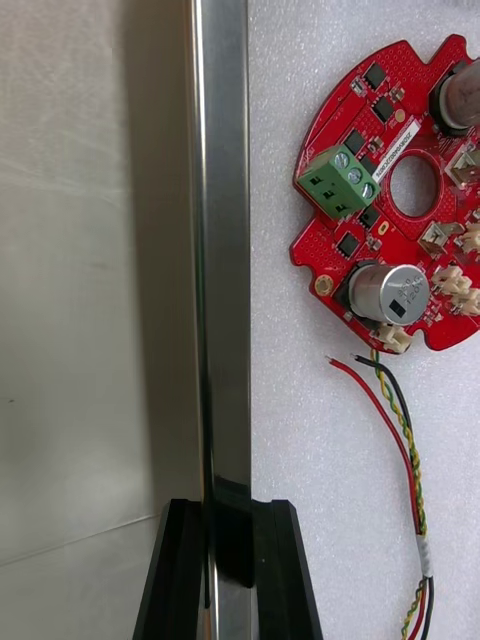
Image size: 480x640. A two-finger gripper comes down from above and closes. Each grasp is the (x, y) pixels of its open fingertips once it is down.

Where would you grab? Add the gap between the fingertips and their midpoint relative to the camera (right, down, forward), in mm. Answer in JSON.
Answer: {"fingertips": [[296, 223], [373, 144]], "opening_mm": 34, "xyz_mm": [31, -40, 116]}

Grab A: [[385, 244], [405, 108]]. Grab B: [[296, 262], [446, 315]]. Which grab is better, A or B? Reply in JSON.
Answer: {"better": "B", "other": "misses"}

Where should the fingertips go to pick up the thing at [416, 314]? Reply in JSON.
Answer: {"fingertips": [[364, 352], [390, 226]]}

